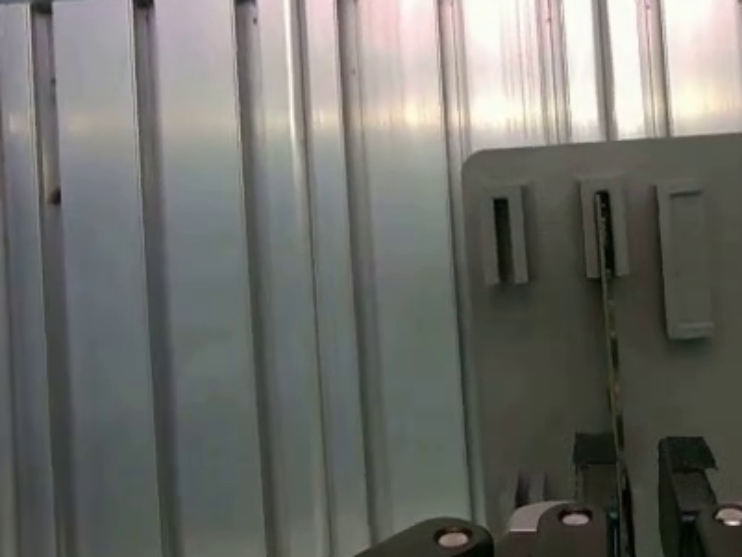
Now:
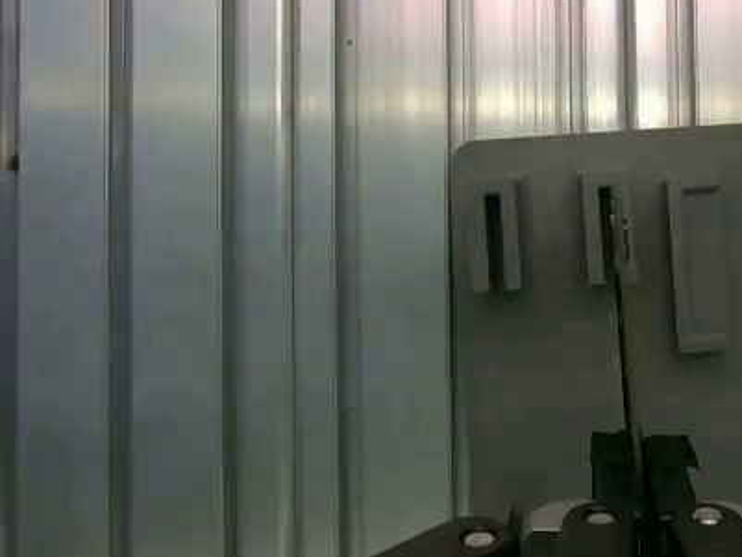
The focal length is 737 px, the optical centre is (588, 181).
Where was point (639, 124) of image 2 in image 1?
[619, 133]
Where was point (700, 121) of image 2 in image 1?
[675, 127]
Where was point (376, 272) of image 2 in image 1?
[389, 278]
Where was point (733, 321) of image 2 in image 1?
[712, 304]
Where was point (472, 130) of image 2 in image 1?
[468, 143]
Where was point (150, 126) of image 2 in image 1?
[178, 157]
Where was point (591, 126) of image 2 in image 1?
[575, 136]
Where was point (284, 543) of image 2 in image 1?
[318, 525]
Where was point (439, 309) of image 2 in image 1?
[447, 308]
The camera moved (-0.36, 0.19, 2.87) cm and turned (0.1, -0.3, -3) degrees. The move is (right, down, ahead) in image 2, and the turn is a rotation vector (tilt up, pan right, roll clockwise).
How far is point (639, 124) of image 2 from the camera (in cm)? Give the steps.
Match in image 1: (619, 133)
Lens distortion: small
With the camera's turn undone = (619, 133) rotated by (-0.1, 0.3, 3) degrees = (625, 136)
Parallax in x = 625 - 639 = -14 px
Pixels from centre = 625 - 588 = 37 px
Depth = (focal length · move right - pixels from centre · move ahead) / parallax = (737 · (-0.36) - 37 · 2.87) / (-14) = (-265.32 - 106.19) / (-14) = -371.51 / (-14) = 26.5 cm
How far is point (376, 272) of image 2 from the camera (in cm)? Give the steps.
Match in image 1: (389, 278)
Lens distortion: small
With the camera's turn undone = (389, 278) rotated by (-0.1, 0.3, 3) degrees = (388, 269)
Parallax in x = 388 - 376 = 12 px
Pixels from centre = 388 - 588 = -200 px
Depth = (focal length · move right - pixels from centre · move ahead) / parallax = (737 · (-0.36) - (-200) · 2.87) / 12 = (-265.32 - (-574)) / 12 = 308.68 / 12 = 25.7 cm
